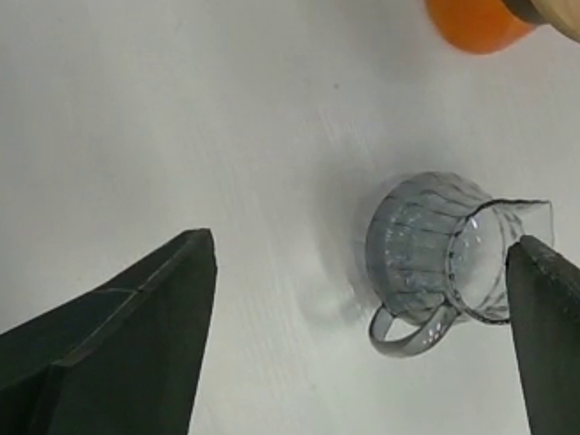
(1) Can you tell how far the point at (x=151, y=299) is from the camera?
A: 11.1 centimetres B: 53.2 centimetres C: 116.8 centimetres D: 24.3 centimetres
Solution: A: 11.1 centimetres
(2) Can you tell how far the point at (x=216, y=161) is from the camera?
A: 79.5 centimetres B: 45.0 centimetres C: 14.4 centimetres D: 25.4 centimetres
Solution: B: 45.0 centimetres
(3) Can you tell how far the point at (x=315, y=303) is from the camera?
A: 47.8 centimetres B: 97.0 centimetres C: 399.1 centimetres D: 196.8 centimetres
Solution: A: 47.8 centimetres
(4) Can you tell how far the point at (x=227, y=94) is from the camera?
A: 44.9 centimetres B: 30.9 centimetres
Solution: A: 44.9 centimetres
